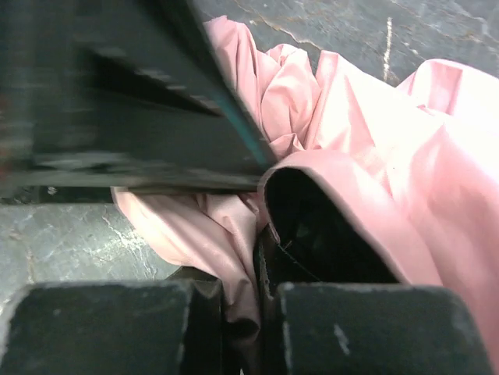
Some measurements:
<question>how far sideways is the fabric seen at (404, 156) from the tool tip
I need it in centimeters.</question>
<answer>Right by 7.4 cm.</answer>
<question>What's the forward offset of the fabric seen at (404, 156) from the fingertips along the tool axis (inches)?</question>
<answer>Approx. 0.7 in.</answer>
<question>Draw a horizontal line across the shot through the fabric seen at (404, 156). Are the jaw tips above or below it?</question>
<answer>Below.</answer>
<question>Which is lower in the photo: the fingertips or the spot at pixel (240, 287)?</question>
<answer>The spot at pixel (240, 287).</answer>
